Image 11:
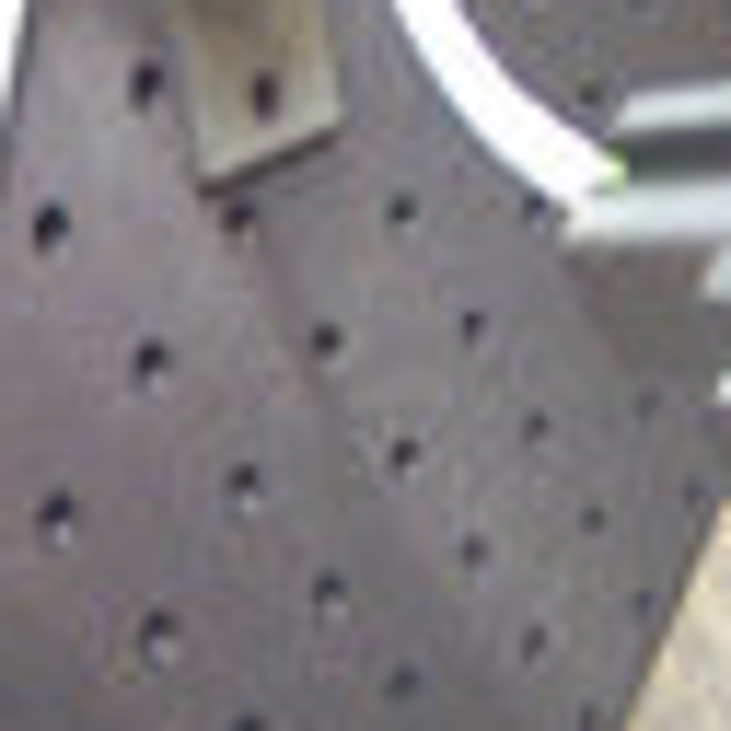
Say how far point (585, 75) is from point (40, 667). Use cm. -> 14.5
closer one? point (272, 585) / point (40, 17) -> point (40, 17)
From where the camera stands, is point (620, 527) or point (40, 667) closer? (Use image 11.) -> point (40, 667)
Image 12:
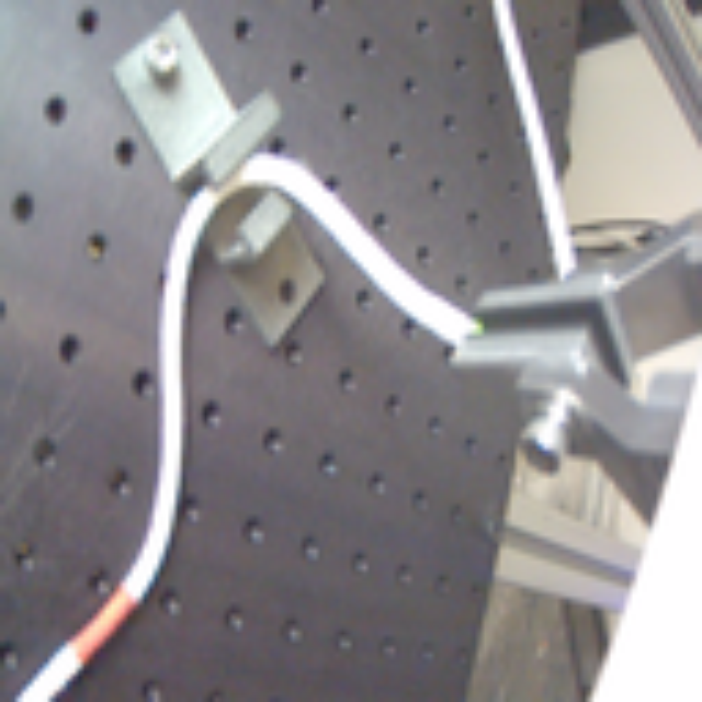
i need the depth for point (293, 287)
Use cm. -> 20.3
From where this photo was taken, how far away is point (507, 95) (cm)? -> 27.8
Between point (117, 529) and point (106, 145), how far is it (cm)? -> 9.0
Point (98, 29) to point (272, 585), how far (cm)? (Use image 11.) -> 8.0
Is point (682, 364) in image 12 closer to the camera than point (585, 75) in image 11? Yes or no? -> No.
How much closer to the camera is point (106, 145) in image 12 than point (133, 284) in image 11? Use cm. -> 3.4
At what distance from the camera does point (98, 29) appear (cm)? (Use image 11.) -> 19.1
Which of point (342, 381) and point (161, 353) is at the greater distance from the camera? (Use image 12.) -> point (342, 381)
